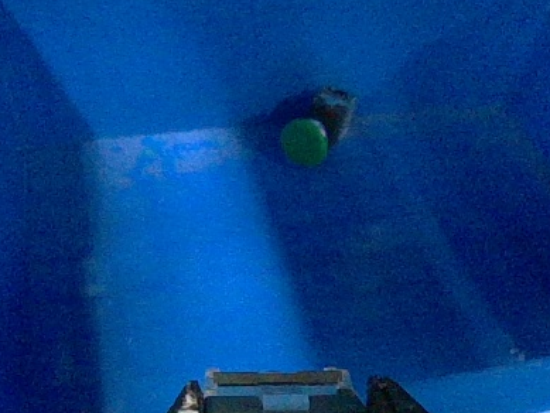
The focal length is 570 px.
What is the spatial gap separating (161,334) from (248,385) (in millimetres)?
268

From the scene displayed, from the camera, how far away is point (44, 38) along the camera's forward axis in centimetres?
39.8

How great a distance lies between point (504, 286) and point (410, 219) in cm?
8.2

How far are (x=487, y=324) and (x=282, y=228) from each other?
15.5 centimetres

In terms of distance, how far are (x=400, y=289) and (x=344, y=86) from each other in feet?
0.625

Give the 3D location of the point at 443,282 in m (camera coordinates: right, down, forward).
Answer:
(0.117, 0.054, 0.405)

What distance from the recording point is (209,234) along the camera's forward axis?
1.353 ft

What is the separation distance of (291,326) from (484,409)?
8.75 inches

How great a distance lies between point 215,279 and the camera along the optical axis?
0.384m

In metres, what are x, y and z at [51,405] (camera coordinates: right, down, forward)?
(-0.128, 0.114, 0.311)

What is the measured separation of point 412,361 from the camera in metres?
0.357

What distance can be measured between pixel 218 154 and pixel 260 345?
178mm

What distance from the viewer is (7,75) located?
0.383 metres

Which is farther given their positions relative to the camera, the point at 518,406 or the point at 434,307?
the point at 434,307

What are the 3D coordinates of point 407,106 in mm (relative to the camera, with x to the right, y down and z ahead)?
(118, -87, 531)

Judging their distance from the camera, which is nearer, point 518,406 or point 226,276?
point 518,406

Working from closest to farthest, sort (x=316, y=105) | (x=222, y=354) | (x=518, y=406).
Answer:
(x=518, y=406) → (x=222, y=354) → (x=316, y=105)

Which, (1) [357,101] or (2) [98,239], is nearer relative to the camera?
(2) [98,239]

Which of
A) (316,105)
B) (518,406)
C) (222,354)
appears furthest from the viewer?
(316,105)

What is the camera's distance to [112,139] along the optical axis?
1.544 ft

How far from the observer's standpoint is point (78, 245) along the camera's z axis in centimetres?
39.1

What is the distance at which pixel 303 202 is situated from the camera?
1.454 ft

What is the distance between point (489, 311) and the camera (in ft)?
1.282
